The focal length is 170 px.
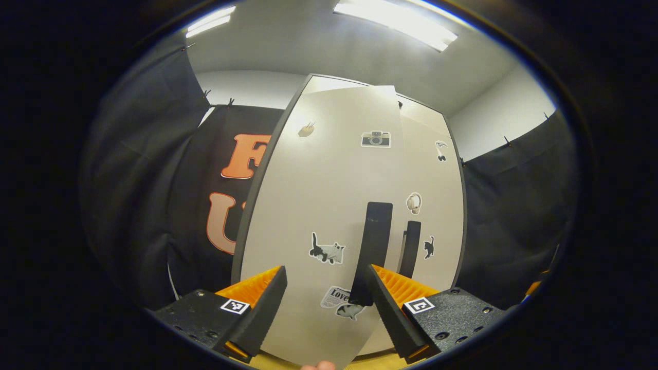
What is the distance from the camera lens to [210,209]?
0.617 m

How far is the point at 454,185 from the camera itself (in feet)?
1.088

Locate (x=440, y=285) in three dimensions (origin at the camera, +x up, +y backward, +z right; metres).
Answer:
(-0.261, -0.245, 0.262)

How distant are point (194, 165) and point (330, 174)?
773mm

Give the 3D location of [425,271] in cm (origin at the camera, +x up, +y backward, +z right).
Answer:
(-19.9, -25.4, 20.3)

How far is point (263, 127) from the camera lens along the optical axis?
31.70 inches

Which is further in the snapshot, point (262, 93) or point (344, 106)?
point (262, 93)

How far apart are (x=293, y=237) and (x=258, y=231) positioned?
2.38 inches

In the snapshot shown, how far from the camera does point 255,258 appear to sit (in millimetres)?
229

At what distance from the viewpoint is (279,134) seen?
0.311 m

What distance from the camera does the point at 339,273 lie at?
9.27 inches

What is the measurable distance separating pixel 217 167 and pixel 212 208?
232 millimetres

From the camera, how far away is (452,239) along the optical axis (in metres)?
0.284

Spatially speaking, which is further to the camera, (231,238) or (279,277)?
(231,238)

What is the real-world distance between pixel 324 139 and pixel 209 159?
0.710 meters

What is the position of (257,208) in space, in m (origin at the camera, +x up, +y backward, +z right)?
(-0.042, -0.257, -0.119)

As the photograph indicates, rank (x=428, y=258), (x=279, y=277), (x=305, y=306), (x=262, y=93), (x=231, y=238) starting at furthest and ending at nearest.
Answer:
(x=262, y=93), (x=231, y=238), (x=428, y=258), (x=305, y=306), (x=279, y=277)

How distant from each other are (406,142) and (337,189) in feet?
0.753

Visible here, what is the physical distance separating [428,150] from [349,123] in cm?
21.9

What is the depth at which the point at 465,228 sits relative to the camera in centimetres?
29.0

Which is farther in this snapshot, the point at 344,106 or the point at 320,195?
the point at 344,106

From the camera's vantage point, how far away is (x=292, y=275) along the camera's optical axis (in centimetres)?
22.9

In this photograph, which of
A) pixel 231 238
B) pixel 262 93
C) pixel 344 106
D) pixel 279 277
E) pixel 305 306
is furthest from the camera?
pixel 262 93
